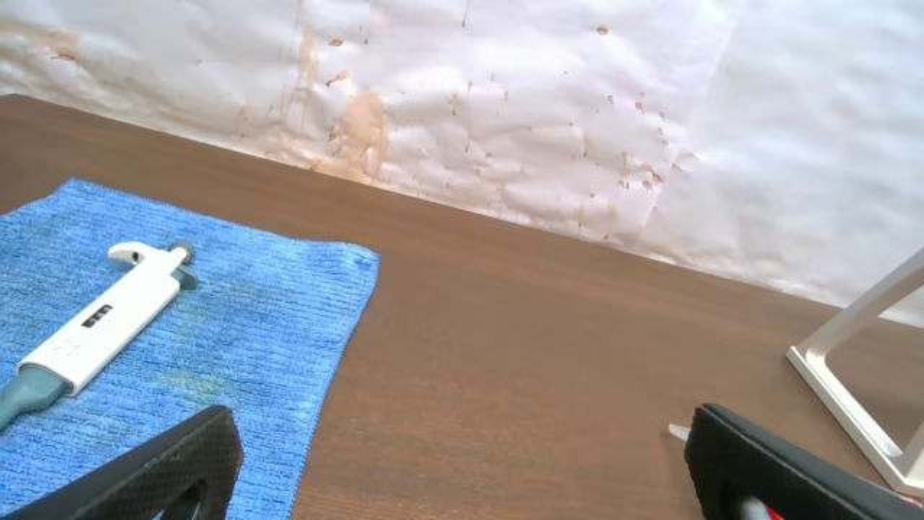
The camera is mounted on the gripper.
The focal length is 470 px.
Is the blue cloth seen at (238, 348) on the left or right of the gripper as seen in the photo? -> Left.
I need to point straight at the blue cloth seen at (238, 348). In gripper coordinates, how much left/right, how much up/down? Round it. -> Left 0.16 metres, down 0.12 metres.
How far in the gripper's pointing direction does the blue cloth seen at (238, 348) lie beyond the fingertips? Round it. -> About 0.18 metres.
